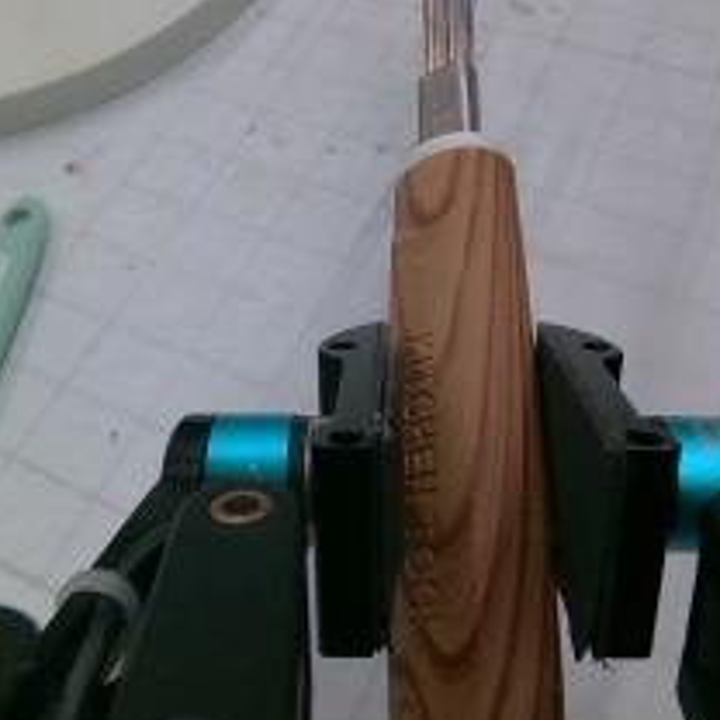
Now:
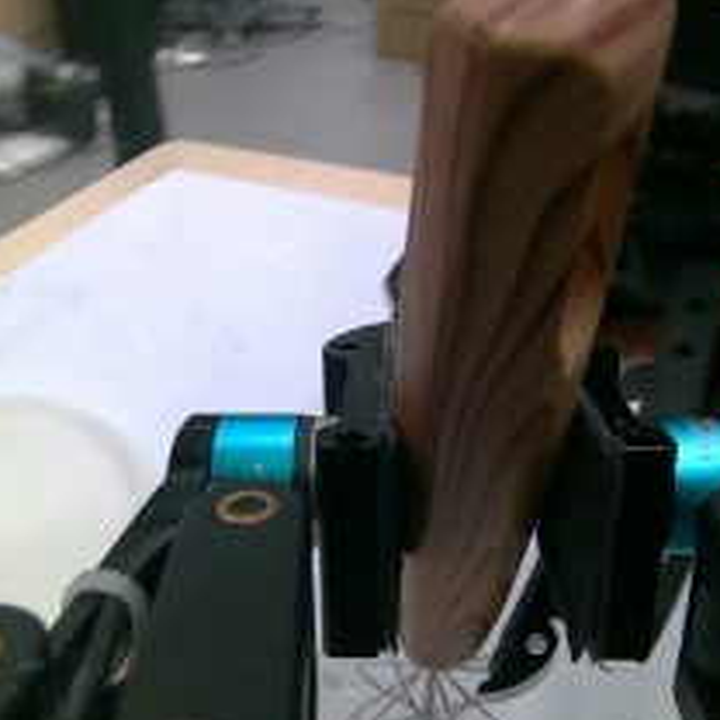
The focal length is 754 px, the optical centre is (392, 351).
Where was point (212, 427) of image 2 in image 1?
on the gripper
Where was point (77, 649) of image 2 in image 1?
on the gripper
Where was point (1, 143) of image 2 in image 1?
out of view
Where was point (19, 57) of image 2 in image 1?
out of view
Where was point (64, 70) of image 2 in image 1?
out of view
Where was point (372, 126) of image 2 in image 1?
out of view
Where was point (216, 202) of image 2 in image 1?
out of view
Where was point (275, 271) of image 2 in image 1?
out of view
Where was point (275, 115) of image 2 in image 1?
out of view
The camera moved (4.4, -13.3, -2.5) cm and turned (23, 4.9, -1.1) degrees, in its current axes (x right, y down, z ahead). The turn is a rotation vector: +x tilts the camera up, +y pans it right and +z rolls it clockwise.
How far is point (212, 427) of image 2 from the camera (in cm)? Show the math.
Match in image 1: it moves with the camera, so can't triangulate
Estimated depth: about 8.9 cm
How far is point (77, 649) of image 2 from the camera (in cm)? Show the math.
Match in image 1: it moves with the camera, so can't triangulate
Estimated depth: about 6.0 cm
